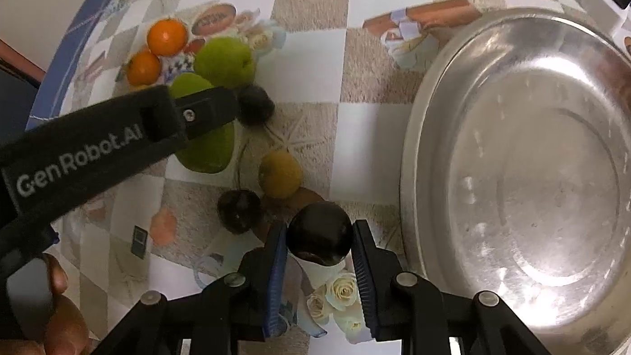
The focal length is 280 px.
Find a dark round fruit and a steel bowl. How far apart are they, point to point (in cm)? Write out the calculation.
Dark round fruit: pixel (321, 230), depth ≈ 11.7 cm
Steel bowl: pixel (538, 174), depth ≈ 12.8 cm
Gap across the image ≈ 13.5 cm
Depth gap = 12.8 - 11.7 = 1.1 cm
Total distance = √(gap across the image² + depth gap²) = √(13.5² + 1.1²) = 13.5 cm
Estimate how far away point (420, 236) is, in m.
0.114
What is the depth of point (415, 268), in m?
0.109
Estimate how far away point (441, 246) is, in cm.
12.7
